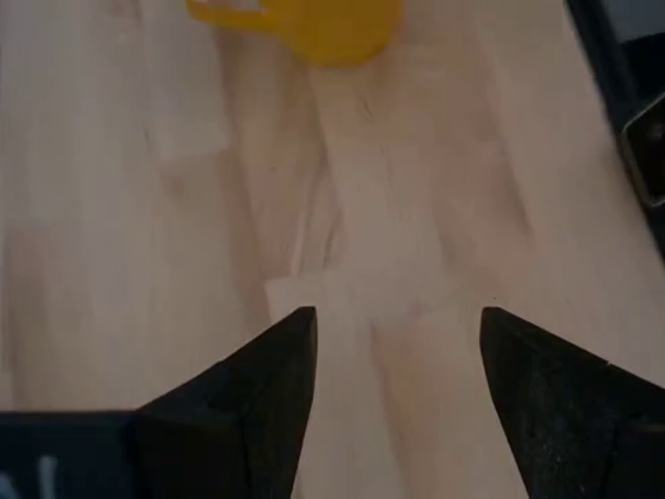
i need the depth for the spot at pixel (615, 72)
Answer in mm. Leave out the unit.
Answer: 237
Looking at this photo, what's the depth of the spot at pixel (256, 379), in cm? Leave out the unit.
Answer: 7.0
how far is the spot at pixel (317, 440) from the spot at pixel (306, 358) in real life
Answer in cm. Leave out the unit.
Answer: 14.1
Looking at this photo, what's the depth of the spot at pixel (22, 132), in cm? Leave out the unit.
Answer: 27.4
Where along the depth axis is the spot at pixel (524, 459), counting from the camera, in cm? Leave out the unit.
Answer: 8.2
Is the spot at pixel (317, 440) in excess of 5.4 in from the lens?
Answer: yes
